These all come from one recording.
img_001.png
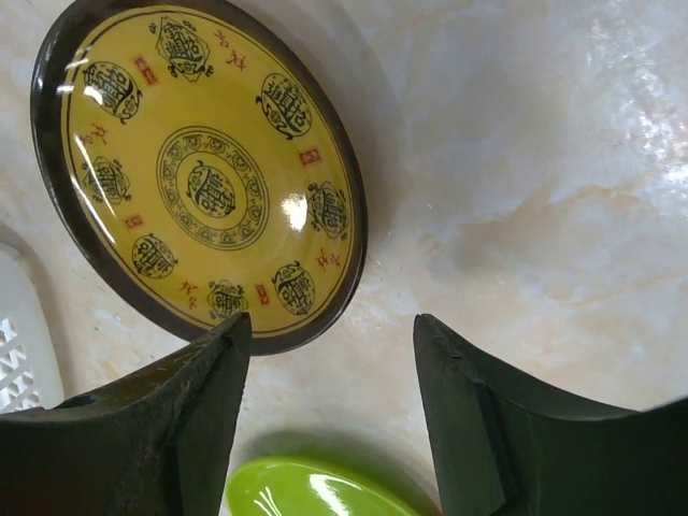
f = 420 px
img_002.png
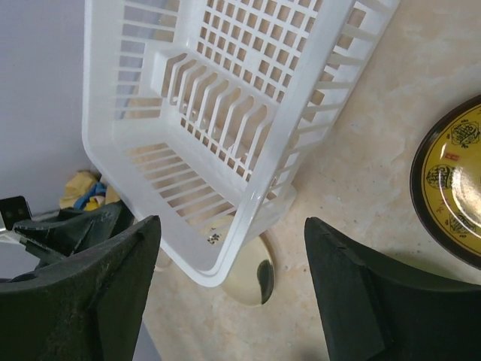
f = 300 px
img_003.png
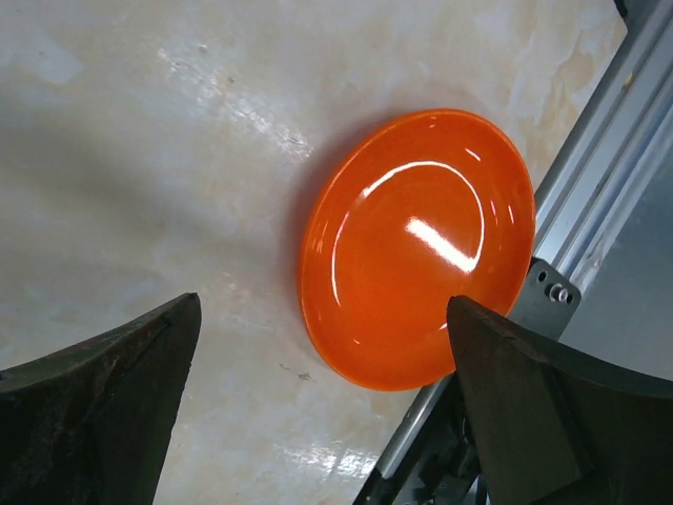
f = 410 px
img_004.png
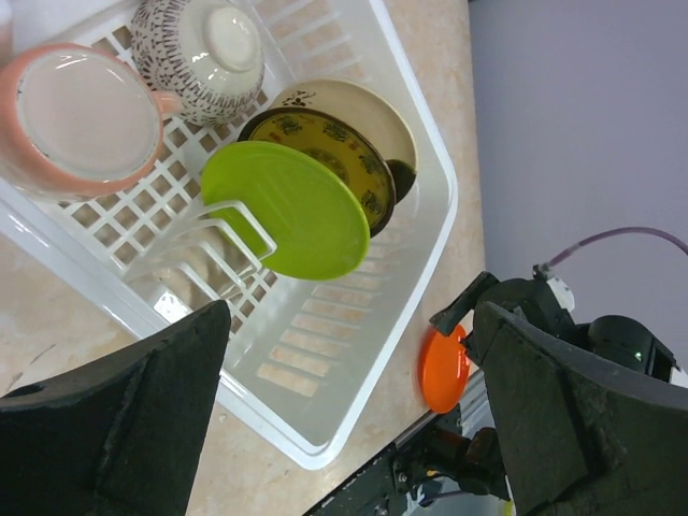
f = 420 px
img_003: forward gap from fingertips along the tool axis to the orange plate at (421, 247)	2.7 in.
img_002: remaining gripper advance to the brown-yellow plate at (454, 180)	3.2 in.
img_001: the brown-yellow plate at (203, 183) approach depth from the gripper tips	2.3 in.
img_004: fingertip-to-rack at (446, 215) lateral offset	Right: 3.8 in.
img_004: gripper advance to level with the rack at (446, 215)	9.0 in.
